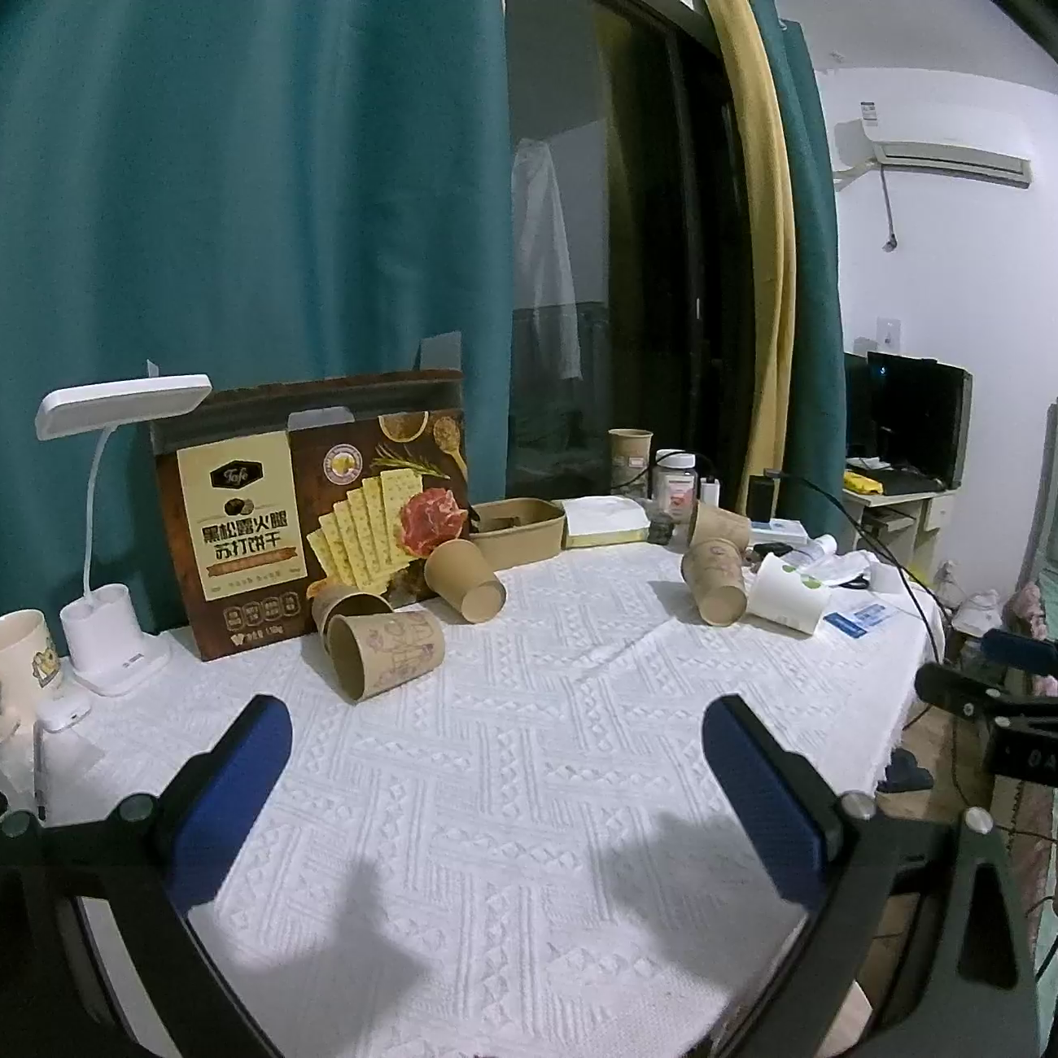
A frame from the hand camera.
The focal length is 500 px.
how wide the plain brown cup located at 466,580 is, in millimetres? roughly 61 millimetres
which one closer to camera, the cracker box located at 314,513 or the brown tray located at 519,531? That's the cracker box.
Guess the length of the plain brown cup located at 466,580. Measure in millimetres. It comes to about 99 millimetres.
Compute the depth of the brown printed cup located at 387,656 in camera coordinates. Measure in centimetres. 39.0 centimetres, roughly.
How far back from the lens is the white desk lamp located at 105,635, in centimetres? 39.3 centimetres or so.
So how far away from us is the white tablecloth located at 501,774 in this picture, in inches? Its depth is about 12.9 inches.
